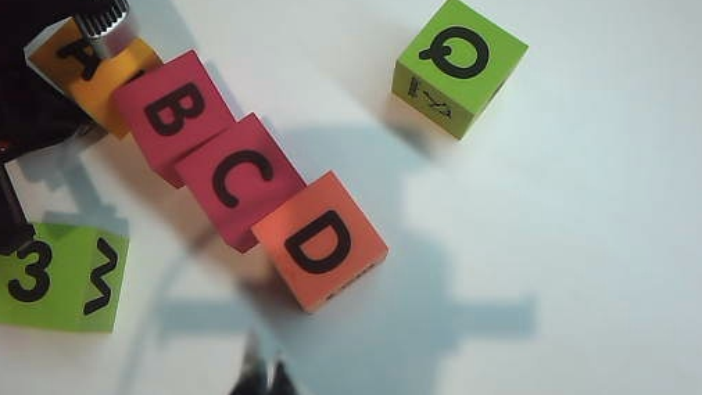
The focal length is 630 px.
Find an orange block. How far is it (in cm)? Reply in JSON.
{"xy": [321, 241], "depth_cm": 31.4}
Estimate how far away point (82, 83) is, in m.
0.34
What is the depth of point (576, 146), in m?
0.38
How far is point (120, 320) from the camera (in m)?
0.36
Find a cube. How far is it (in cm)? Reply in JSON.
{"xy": [452, 68], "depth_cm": 33.9}
